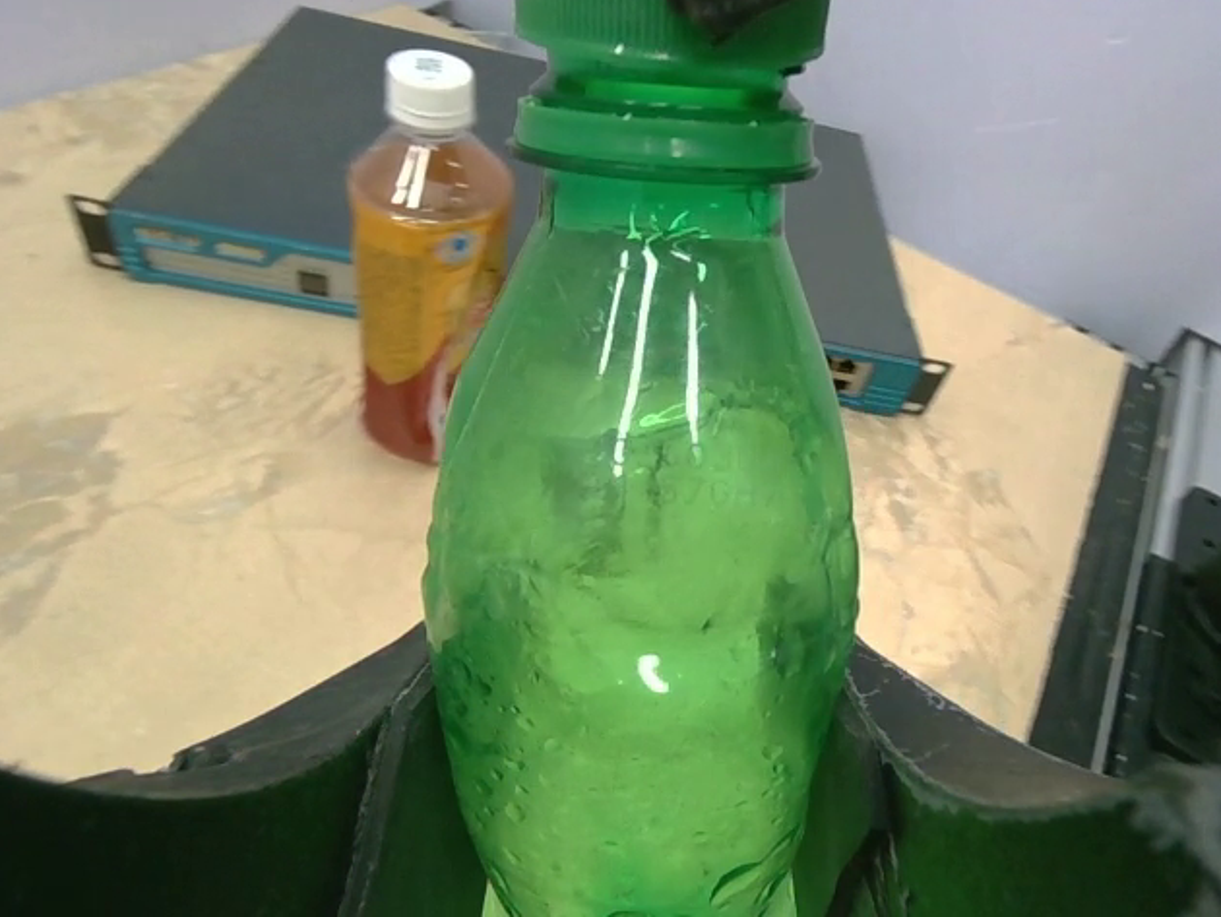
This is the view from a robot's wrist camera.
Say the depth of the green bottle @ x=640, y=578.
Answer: approximately 3.2 inches
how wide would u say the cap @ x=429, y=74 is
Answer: approximately 1.2 inches
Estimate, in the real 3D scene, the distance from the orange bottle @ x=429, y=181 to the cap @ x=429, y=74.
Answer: approximately 1.5 inches
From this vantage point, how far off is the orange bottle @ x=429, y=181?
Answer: approximately 12.3 inches
